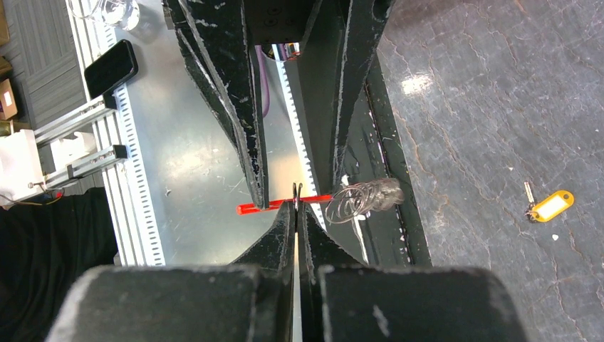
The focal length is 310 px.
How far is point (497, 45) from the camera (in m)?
0.394
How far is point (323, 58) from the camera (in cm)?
11.8
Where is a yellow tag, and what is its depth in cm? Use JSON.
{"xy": [550, 206], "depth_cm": 37.8}
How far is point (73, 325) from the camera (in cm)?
3.0
